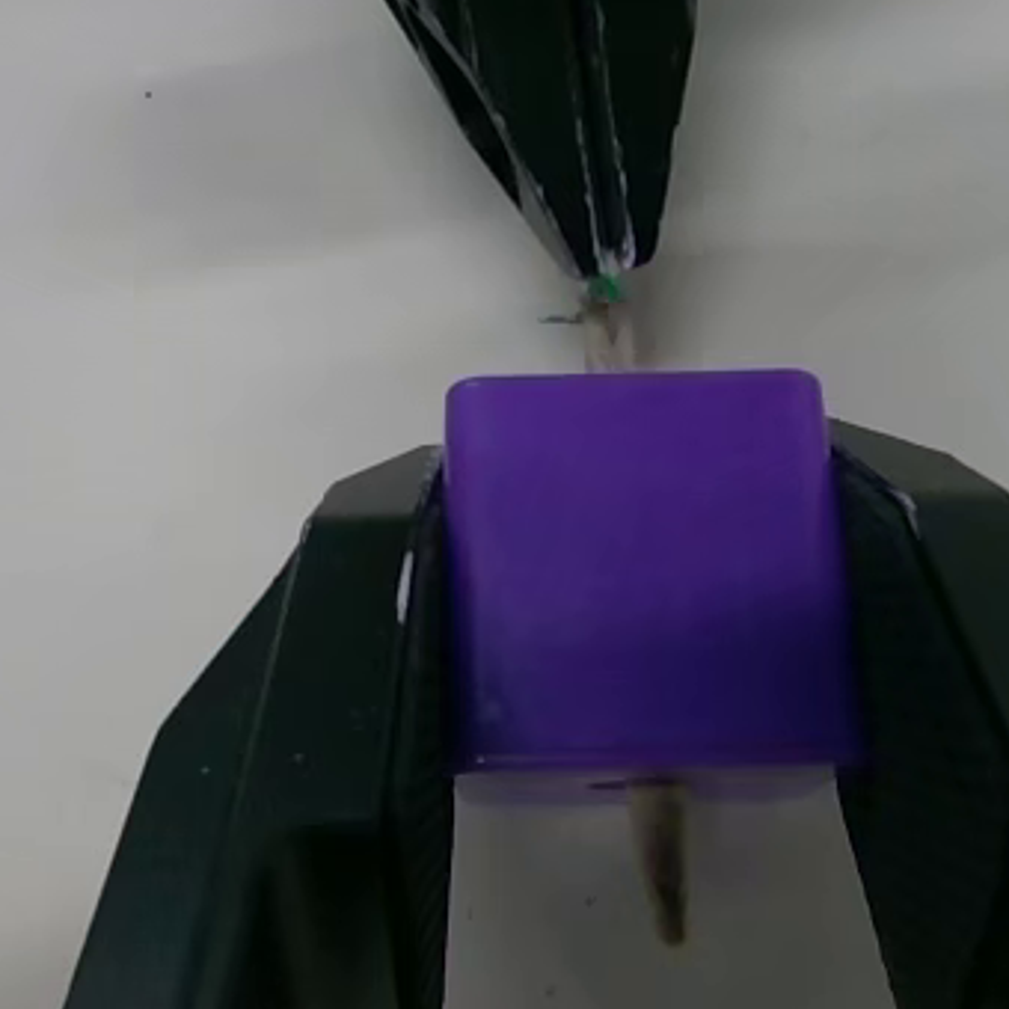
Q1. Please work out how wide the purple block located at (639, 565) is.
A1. 1.0 in

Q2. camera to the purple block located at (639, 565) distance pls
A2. 3.1 in

